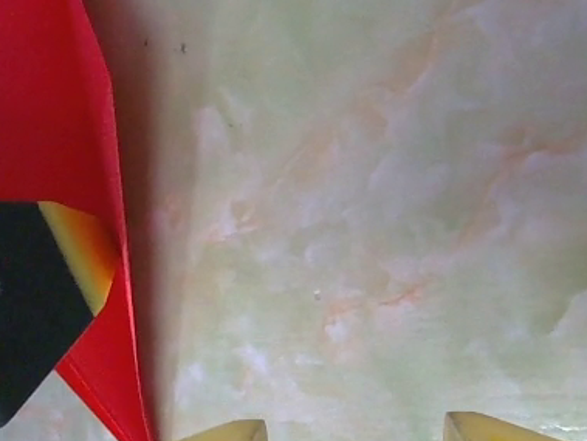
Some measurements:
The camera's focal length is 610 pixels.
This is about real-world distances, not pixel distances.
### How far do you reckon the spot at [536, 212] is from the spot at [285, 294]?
roughly 7.2 cm

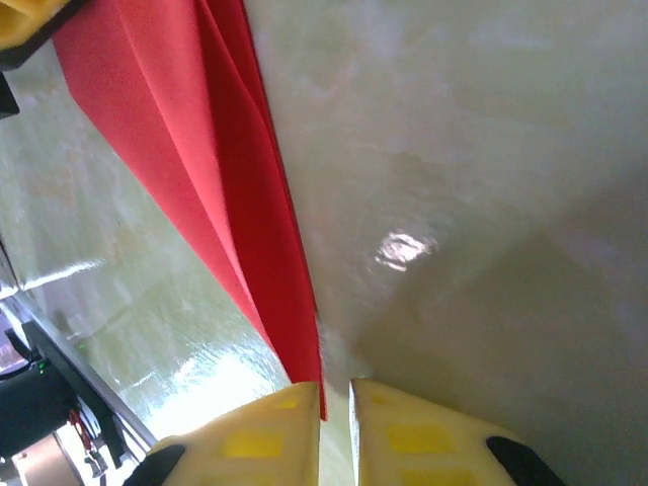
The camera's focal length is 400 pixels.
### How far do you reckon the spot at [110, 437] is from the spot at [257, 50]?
roughly 34.6 cm

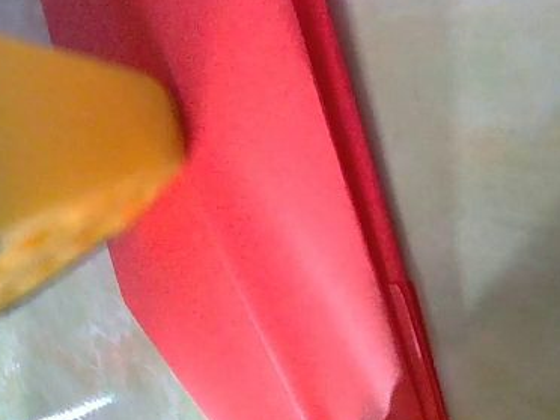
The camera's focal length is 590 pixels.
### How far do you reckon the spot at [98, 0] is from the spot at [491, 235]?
roughly 9.6 cm

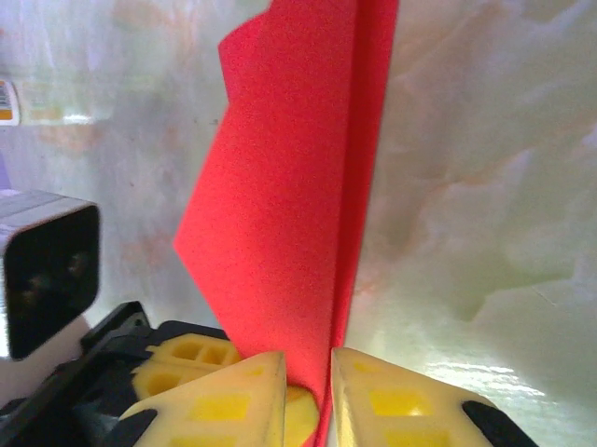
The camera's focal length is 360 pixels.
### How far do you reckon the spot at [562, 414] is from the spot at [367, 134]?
roughly 8.4 cm

